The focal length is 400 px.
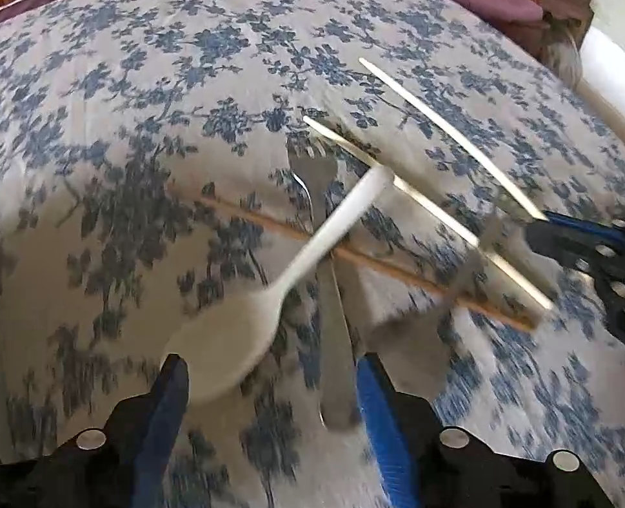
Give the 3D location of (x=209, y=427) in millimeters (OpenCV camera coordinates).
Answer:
(-42, 72, 150)

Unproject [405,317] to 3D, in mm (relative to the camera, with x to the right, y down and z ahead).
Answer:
(46, 31, 188)

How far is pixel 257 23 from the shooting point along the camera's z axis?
340 mm

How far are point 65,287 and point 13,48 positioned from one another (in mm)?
355

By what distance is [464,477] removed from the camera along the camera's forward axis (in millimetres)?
66

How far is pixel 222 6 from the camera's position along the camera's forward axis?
363 millimetres

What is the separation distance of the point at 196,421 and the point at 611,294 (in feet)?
0.585

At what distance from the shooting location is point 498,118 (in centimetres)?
29.6

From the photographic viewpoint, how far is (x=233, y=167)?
0.752 feet

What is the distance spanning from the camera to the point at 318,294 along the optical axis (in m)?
0.190

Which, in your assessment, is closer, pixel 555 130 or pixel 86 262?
pixel 86 262

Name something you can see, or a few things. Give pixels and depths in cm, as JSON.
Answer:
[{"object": "white plastic spoon", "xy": [239, 341], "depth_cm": 16.5}]

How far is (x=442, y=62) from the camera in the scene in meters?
0.337

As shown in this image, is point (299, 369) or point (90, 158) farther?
point (90, 158)

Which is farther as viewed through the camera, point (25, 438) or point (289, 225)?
point (289, 225)

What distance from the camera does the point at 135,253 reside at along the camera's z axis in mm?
190

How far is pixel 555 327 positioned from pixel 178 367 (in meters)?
0.199

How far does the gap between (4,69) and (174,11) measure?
19.5 cm
